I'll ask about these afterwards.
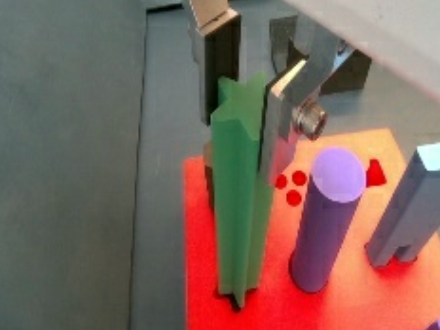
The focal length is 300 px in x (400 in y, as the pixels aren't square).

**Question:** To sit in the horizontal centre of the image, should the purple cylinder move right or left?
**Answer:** Left

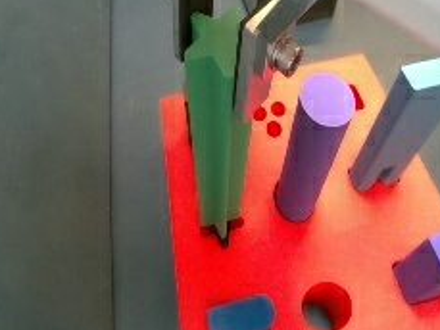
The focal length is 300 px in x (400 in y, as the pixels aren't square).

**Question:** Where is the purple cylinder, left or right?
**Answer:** Right

